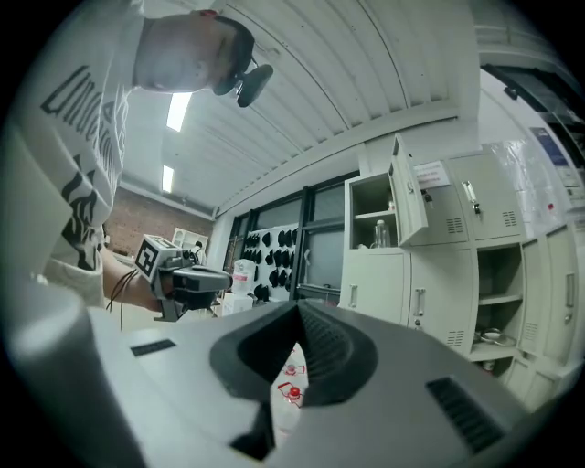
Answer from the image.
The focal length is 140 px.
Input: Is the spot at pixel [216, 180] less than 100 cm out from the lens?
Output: no
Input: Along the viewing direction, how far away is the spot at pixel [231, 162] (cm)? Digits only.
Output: 211.2
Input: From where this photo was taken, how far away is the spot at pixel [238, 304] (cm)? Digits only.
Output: 153.0
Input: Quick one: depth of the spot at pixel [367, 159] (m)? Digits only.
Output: 1.234
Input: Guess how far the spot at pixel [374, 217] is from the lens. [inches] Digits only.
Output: 27.7
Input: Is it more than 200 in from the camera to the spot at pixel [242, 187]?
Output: no
